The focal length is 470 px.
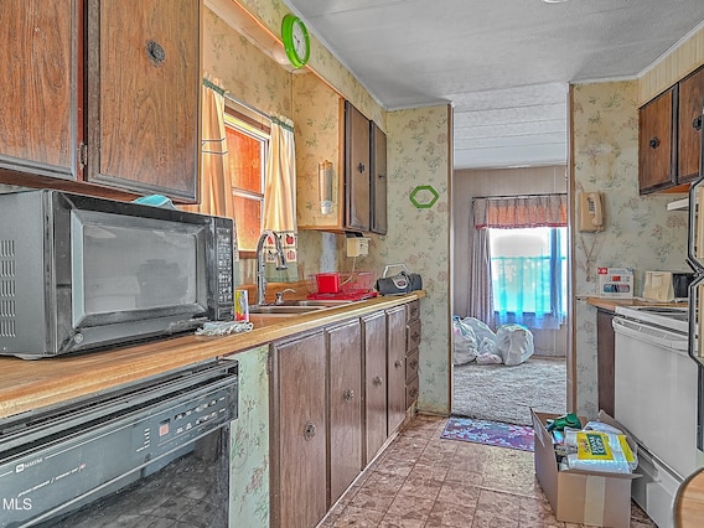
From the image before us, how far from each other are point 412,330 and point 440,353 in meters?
0.40

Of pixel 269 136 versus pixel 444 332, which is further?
pixel 444 332

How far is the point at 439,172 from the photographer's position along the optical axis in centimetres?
370

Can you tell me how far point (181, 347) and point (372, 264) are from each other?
9.05 ft

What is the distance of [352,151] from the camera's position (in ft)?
9.95

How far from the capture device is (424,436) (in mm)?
3144

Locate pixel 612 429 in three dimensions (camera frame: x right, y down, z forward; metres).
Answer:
(1.30, 0.83, 2.30)

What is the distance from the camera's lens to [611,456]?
2.06m

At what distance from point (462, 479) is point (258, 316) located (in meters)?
1.49

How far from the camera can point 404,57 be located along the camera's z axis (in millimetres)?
2865

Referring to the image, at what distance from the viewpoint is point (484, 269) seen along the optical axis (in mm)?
6100

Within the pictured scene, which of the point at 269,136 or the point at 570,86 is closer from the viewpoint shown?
the point at 269,136

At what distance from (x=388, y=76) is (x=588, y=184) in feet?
5.25

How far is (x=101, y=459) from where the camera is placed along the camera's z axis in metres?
0.90

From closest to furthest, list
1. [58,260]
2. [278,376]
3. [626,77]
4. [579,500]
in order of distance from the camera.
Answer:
[58,260], [278,376], [579,500], [626,77]

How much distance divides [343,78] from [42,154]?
2.18m

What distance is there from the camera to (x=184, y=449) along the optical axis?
3.71ft

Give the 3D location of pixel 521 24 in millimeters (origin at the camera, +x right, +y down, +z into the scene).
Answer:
(889, -1259, 2430)

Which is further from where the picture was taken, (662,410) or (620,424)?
(620,424)

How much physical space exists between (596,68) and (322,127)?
72.4 inches

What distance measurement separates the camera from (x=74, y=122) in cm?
117

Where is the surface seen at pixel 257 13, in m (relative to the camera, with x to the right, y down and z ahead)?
(-0.39, -1.05, 1.96)

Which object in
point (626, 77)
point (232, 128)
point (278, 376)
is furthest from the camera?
point (626, 77)
